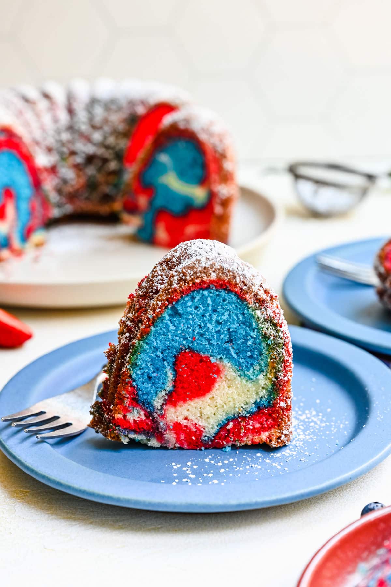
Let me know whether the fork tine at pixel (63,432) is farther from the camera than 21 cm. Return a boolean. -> true
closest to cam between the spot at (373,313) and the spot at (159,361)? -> the spot at (159,361)
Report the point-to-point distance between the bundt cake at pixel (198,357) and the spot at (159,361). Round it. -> 2 cm
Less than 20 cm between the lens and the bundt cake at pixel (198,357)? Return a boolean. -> false
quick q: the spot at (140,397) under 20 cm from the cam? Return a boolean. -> false
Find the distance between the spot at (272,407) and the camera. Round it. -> 46 cm
